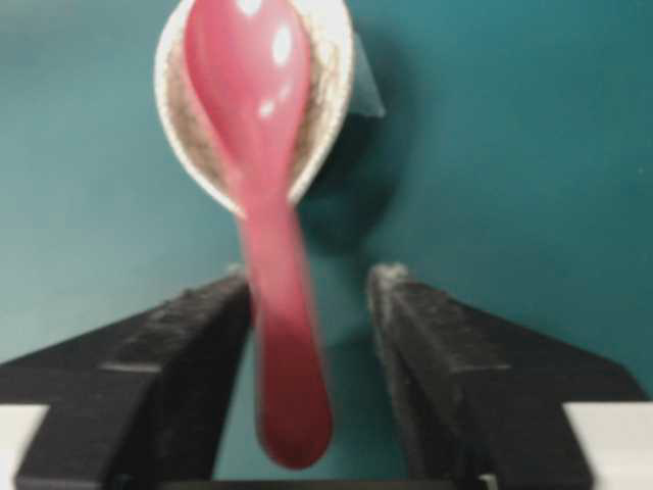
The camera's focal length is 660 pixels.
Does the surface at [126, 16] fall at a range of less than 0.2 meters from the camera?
no

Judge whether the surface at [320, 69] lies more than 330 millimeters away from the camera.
no

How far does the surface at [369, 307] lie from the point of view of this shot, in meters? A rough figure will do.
approx. 0.19 meters

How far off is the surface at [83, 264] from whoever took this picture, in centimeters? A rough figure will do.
approx. 22 centimeters

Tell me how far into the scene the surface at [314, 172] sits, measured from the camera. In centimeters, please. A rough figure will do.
approx. 18 centimeters

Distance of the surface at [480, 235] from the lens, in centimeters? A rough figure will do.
approx. 19 centimeters

